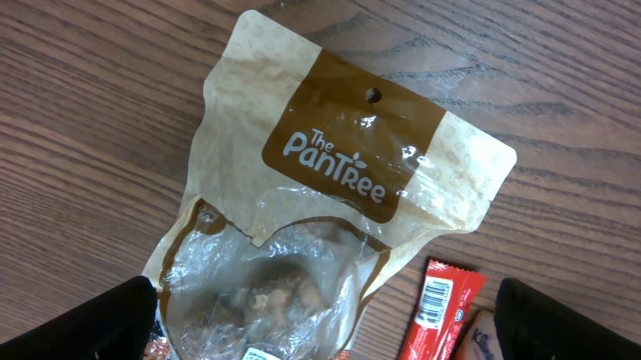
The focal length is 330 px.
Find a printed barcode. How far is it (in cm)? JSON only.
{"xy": [437, 288], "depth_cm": 18.9}
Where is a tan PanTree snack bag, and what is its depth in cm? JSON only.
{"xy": [342, 173], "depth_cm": 15.4}
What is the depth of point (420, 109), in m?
0.158
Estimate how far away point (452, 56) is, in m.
0.162
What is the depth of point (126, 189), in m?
0.191
